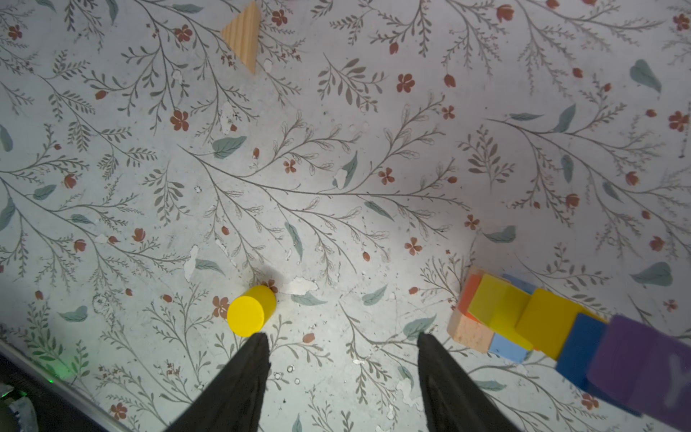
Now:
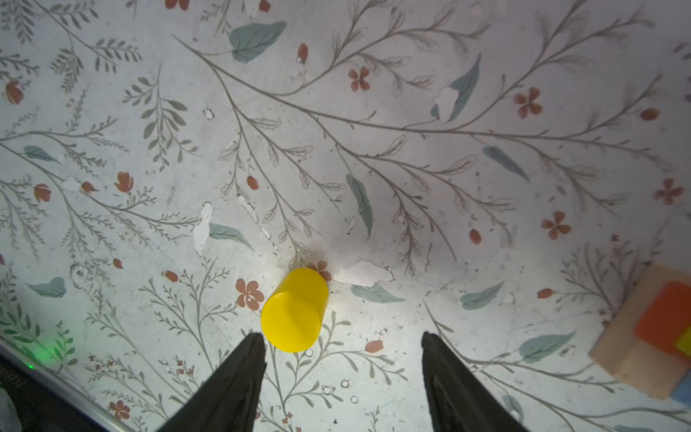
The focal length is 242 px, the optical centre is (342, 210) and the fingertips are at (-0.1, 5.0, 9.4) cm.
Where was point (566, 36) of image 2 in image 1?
[401, 140]
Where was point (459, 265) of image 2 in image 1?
[358, 275]
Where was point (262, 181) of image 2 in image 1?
[231, 229]
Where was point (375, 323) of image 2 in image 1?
[308, 320]
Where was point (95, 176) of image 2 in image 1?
[119, 232]
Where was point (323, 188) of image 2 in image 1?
[270, 231]
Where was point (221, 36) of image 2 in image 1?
[207, 145]
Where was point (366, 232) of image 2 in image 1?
[298, 258]
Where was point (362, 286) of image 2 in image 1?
[298, 294]
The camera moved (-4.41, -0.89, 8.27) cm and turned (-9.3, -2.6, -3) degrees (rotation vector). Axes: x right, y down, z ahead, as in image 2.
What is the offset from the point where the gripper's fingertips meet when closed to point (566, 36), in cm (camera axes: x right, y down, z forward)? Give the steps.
In image 1: (401, 140)
Lens distortion: small
Corrected for the turn = (401, 140) rotated by (9.3, 2.6, 3) degrees = (422, 98)
Parallax in x = 422 - 566 = -144 px
Pixels from centre = 422 - 342 = 80 px
Depth = (focal length × move right - pixels from centre × move ahead) / parallax = (242 × (-4.41) - 80 × 8.27) / (-144) = (-1067.22 - 661.6) / (-144) = -1728.82 / (-144) = 12.0 cm
Right of the camera ≈ 11.2 cm
Down from the camera ≈ -8.1 cm
Offset = (right, down, depth) - fingertips = (11.2, -8.1, 12.0) - (-0.1, 5.0, 9.4) = (11.3, -13.1, 2.6) cm
If I closed now, would that point be between the fingertips? no
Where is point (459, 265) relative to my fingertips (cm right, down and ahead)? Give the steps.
In image 1: (358, 275)
Lens distortion: small
Corrected for the turn = (358, 275) rotated by (9.3, 2.6, 3) degrees = (366, 235)
Parallax in x = 366 - 459 = -93 px
Pixels from centre = 366 - 342 = 24 px
Depth = (focal length × move right - pixels from centre × move ahead) / parallax = (242 × (-4.41) - 24 × 8.27) / (-93) = (-1067.22 - 198.48) / (-93) = -1265.7 / (-93) = 13.6 cm
Right of the camera ≈ 6.6 cm
Down from the camera ≈ 2.9 cm
Offset = (right, down, depth) - fingertips = (6.6, 2.9, 13.6) - (-0.1, 5.0, 9.4) = (6.7, -2.1, 4.2) cm
If I closed now, would that point be between the fingertips? no
